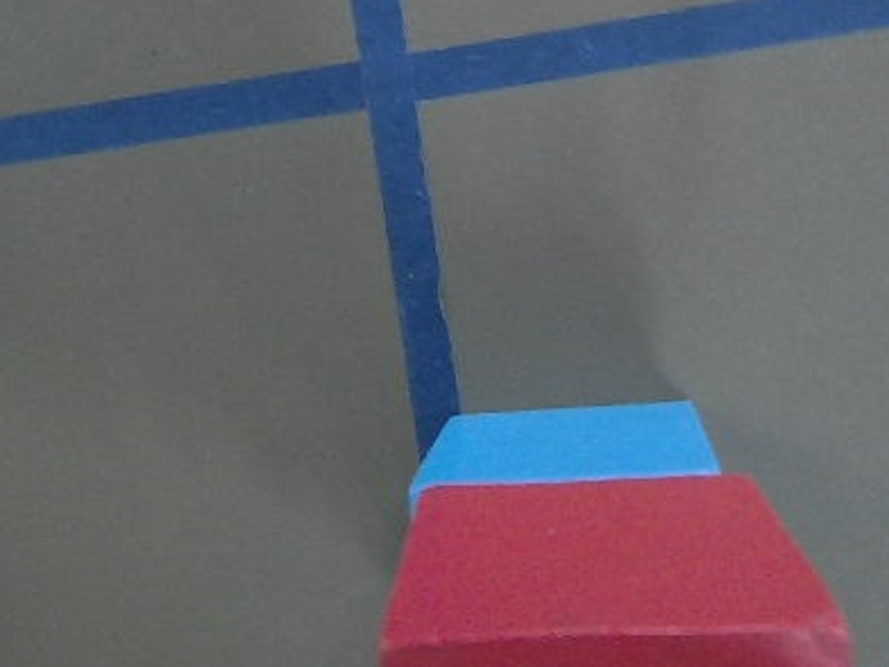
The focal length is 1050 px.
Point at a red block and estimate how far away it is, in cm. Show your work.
Location: (599, 606)
Endpoints: (391, 606), (835, 606)
Size in pixels = 835 - 391 = 444 px
Physical size ≈ 5.2 cm
Depth = focal length × physical size / size in pixels = 1050 × 5.2 / 444 = 12.3 cm
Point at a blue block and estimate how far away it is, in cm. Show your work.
Location: (529, 452)
Endpoints: (422, 464), (701, 430)
Size in pixels = √((701 - 422)² + (464 - 430)²) = 281 px
Physical size ≈ 5.1 cm
Depth = focal length × physical size / size in pixels = 1050 × 5.1 / 281 = 19.1 cm
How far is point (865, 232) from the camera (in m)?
0.21
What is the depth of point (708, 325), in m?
0.21
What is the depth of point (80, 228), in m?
0.22
